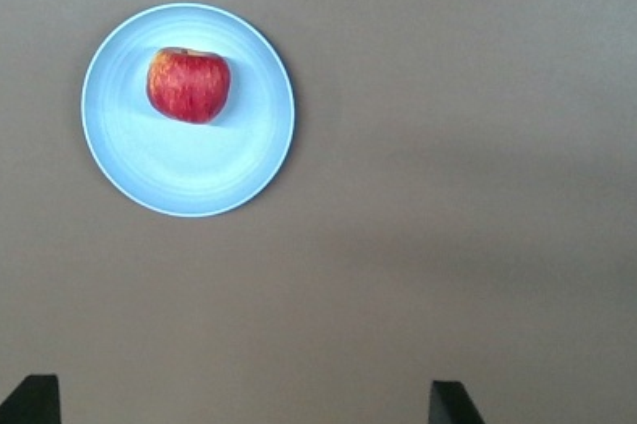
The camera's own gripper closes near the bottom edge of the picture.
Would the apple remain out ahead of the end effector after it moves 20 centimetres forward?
Yes
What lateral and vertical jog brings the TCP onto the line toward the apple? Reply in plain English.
Move 7.2 centimetres left and 11.4 centimetres up to align with the apple.
